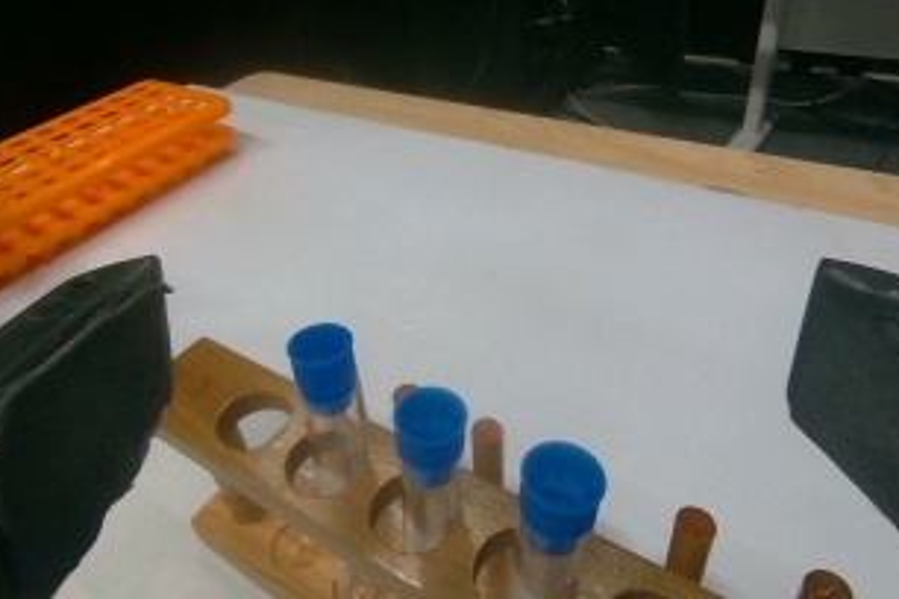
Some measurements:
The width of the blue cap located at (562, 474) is 1.5 cm.
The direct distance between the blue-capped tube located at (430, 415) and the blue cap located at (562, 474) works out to 3.0 cm.
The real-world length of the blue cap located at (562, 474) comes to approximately 2.1 cm.
